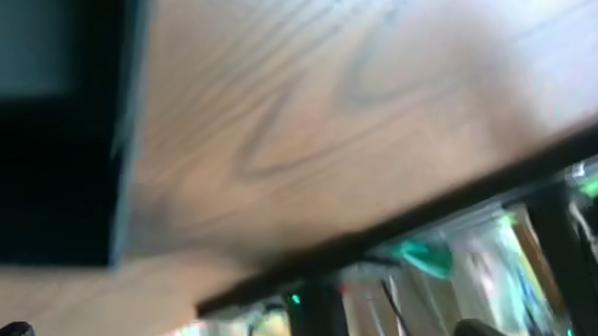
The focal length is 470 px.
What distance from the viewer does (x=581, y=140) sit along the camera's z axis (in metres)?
0.334

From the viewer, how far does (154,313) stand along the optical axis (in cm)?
65.3

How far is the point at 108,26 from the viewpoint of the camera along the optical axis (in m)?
0.189

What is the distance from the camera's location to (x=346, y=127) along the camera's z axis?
28.4 cm

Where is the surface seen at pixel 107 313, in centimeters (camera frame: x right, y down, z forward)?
(-27.4, 20.8, 63.2)

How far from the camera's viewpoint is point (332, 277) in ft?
1.548

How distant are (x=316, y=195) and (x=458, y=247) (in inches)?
6.38

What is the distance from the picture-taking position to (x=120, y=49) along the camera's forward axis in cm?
20.0

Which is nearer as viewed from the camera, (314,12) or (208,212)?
(314,12)

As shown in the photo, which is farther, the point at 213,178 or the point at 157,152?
the point at 213,178

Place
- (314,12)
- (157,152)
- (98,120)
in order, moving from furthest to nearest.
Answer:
(157,152) → (98,120) → (314,12)

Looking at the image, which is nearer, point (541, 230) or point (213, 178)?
point (213, 178)

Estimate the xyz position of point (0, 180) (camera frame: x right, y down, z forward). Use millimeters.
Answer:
(-144, 6, 209)

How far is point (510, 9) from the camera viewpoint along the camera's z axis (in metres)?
0.220

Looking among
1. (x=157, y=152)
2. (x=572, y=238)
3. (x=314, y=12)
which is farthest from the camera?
(x=572, y=238)

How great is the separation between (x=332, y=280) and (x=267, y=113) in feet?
0.877

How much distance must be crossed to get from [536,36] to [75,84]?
220mm

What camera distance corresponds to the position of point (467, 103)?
0.280 m

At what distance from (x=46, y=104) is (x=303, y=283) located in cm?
33.5

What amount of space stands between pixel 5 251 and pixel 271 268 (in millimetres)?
355

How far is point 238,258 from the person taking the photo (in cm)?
47.9

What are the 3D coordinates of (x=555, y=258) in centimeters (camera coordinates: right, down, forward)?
(18.4, 6.7, 36.2)

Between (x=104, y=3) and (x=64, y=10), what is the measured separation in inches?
0.66
